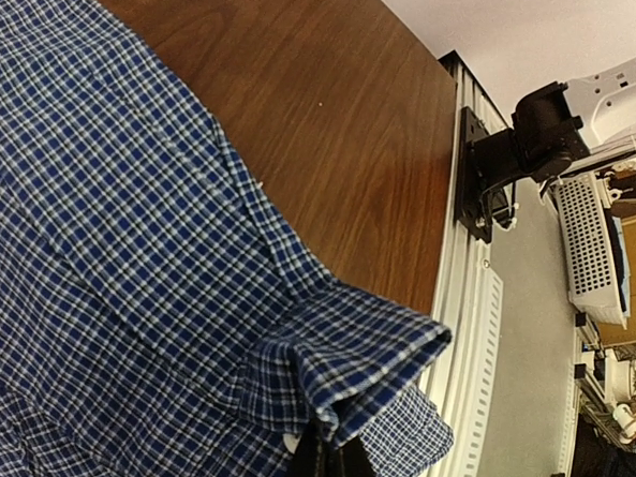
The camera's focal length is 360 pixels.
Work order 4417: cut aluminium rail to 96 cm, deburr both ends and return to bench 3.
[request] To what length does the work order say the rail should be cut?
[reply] The work order says the rail should be cut to 96 cm.
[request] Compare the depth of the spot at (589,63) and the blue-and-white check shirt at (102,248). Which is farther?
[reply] the spot at (589,63)
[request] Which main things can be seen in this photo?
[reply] The photo shows a checked garment, a wooden-looking tabletop, a metal rail, a black mechanical part and a white basket-like object with holes.
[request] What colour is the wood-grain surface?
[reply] Reddish brown
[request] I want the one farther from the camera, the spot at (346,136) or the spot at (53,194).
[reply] the spot at (346,136)
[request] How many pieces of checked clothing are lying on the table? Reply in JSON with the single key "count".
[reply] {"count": 1}
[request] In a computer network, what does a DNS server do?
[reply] A DNS server translates domain names into the IP addresses that computers use to find each other.
